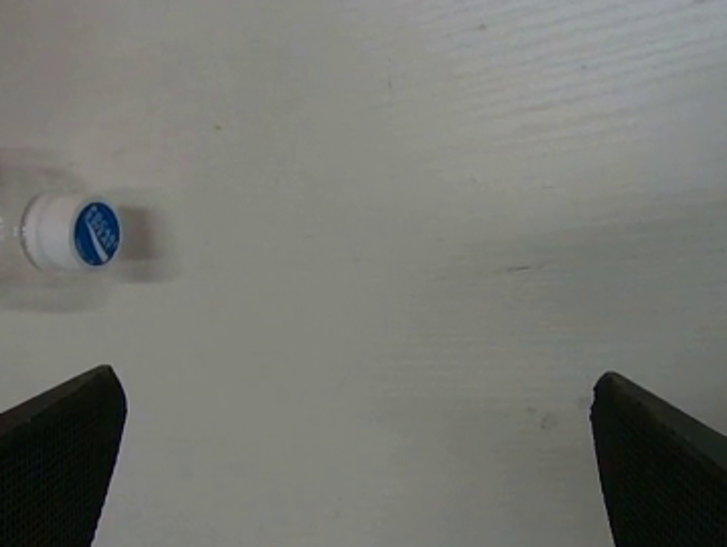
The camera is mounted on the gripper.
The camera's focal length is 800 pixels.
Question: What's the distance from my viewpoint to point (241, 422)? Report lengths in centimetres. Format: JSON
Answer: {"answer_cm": 33.6}

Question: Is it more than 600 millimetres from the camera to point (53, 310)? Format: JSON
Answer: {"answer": false}

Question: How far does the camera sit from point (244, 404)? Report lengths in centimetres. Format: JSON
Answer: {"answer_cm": 33.4}

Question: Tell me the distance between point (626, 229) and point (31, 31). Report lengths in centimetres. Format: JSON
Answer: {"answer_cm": 25.8}

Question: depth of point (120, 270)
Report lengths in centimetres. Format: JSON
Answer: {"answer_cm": 34.8}

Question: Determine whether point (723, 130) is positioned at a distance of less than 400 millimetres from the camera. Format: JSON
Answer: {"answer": true}

